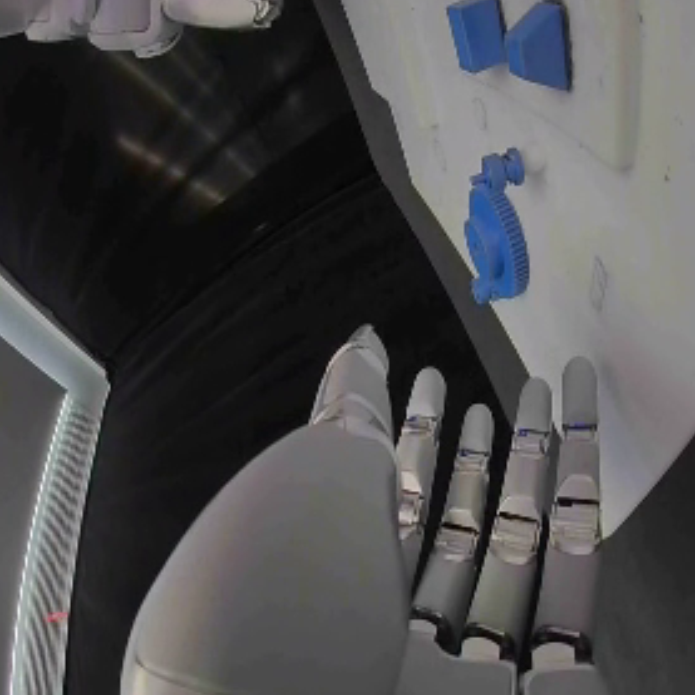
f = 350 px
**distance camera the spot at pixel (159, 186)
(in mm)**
The spot at pixel (159, 186) sits about 1008 mm away.

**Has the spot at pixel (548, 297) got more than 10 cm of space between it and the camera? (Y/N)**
Y

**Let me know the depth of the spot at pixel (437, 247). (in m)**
Around 0.442 m.

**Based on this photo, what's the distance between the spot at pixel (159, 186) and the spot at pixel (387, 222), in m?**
Straight line: 0.742 m.

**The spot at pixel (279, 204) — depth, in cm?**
About 117.6 cm from the camera.

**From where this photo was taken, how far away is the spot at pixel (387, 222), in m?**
It's about 1.007 m away.

